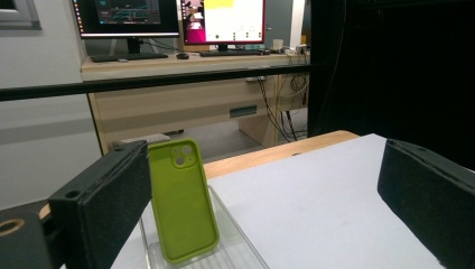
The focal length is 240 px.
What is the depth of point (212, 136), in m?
2.24
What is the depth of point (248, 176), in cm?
50.0
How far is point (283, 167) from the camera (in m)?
0.53
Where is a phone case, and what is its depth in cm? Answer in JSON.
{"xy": [187, 226], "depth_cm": 32.4}
